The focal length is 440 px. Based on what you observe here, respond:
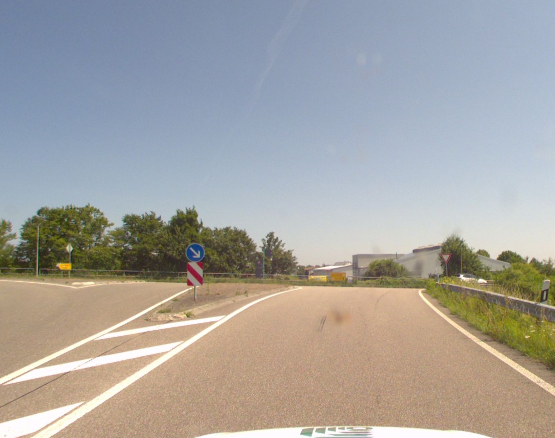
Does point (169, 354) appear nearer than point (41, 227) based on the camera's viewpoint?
Yes

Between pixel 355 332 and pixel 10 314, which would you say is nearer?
pixel 355 332

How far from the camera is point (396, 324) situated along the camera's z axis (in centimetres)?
1035

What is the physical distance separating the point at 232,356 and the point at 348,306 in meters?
7.81

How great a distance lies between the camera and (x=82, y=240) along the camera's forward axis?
55207mm

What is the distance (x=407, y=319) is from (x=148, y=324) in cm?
641

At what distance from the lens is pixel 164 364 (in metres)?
6.63

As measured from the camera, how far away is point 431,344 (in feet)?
25.3

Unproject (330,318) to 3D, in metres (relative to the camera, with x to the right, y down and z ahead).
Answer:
(1.43, 2.58, 11.34)

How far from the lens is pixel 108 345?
26.8 ft

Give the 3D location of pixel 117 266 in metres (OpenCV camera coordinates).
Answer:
(-18.20, 5.69, 54.09)

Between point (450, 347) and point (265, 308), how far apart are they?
22.9ft

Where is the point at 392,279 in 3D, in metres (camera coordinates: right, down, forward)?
(14.50, 7.47, 53.40)

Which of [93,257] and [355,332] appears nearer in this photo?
[355,332]

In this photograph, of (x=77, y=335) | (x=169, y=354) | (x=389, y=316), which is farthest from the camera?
(x=389, y=316)

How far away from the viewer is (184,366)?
6395 mm

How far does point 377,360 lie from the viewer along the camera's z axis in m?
6.48

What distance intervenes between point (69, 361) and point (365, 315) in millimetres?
7495

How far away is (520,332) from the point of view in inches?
294

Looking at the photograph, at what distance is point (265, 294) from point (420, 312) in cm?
830

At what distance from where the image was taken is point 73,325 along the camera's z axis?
35.6ft

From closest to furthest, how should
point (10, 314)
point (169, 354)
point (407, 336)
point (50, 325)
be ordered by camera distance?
point (169, 354), point (407, 336), point (50, 325), point (10, 314)

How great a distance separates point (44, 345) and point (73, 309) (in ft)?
19.9
